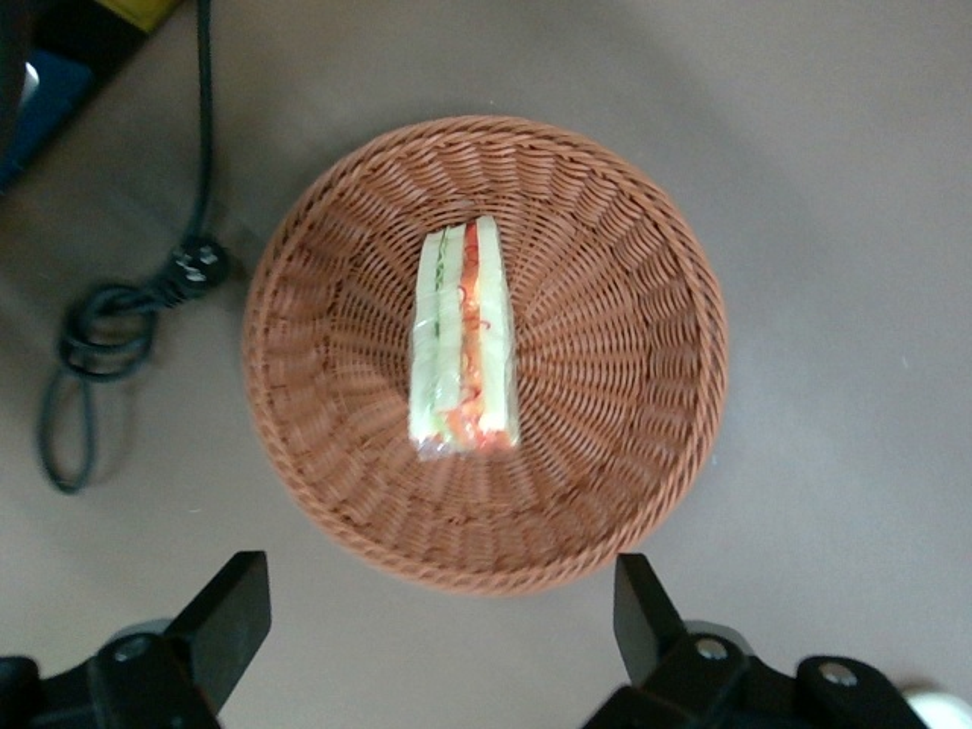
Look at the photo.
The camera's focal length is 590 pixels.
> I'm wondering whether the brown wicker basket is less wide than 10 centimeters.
nope
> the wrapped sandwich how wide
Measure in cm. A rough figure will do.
5 centimeters
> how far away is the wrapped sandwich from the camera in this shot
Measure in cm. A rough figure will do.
29 centimeters
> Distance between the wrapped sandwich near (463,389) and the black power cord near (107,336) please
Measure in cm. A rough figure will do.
29 centimeters
